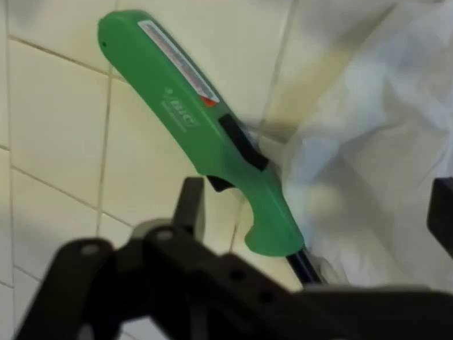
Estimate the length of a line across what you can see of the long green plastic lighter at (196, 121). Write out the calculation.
True span ~ 17.2 cm
Edge pixels: (115, 12), (295, 252)
Span in pixels = sqrt((295 - 115)**2 + (252 - 12)**2) = 300 px
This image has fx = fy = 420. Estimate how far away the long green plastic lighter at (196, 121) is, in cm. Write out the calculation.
Distance from the camera = focal length * true span / span in pixels = 420 * 17.2 / 300 = 24.1 cm
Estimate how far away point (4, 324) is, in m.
0.448
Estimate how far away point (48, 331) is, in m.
0.082
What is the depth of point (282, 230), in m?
0.242
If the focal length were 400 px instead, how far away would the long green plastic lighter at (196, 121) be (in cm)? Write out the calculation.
Distance from the camera = focal length * true span / span in pixels = 400 * 17.2 / 300 = 22.9 cm
